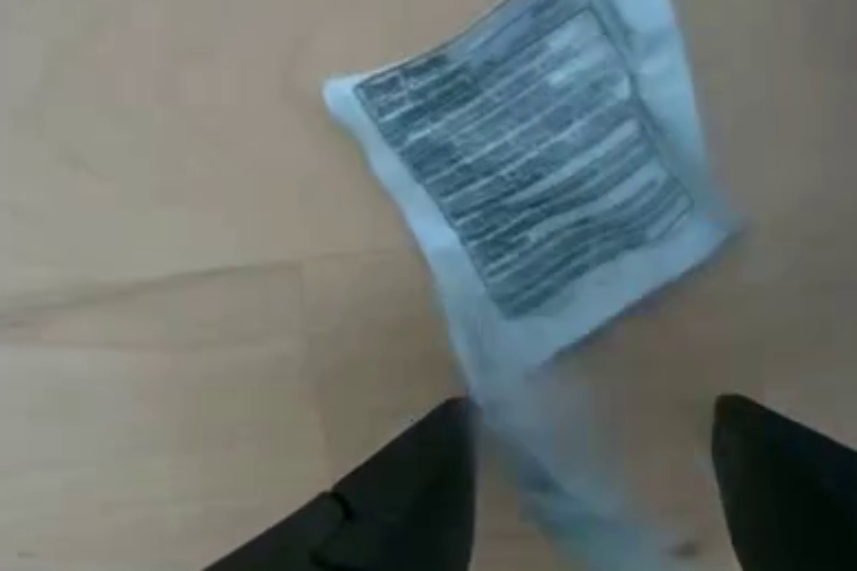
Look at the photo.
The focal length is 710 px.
* **the white antiseptic towelette packet at (530, 137) observed depth:** 98 mm
* **the white antiseptic towelette packet at (530, 137) left-right offset:** 9 mm to the left
